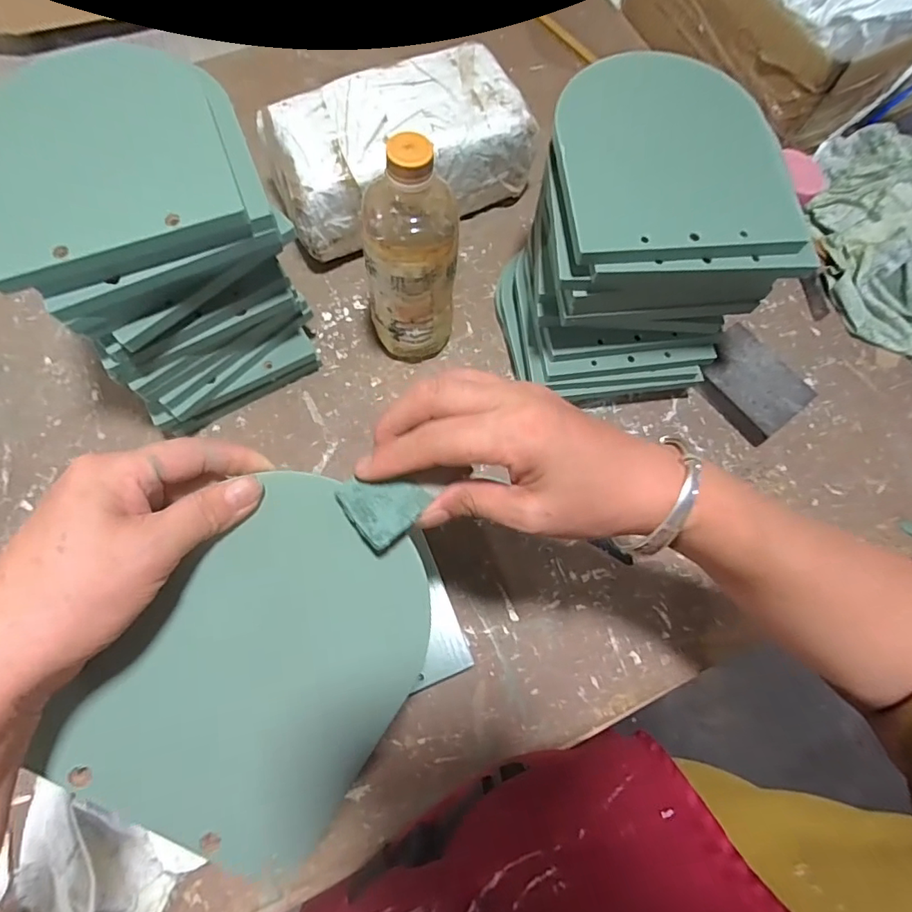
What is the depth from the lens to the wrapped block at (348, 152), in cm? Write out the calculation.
Opposite edges: (273, 189), (527, 104)
Real span parallel to the image plane ≈ 26.2 cm
Span in the image = √((527 − 273)² + (189 − 104)²) = 268 px
Focal length ≈ 510 px
Distance from the camera = focal length × real span ÷ span in the image = 510 × 26.2 ÷ 268 = 49.9 cm
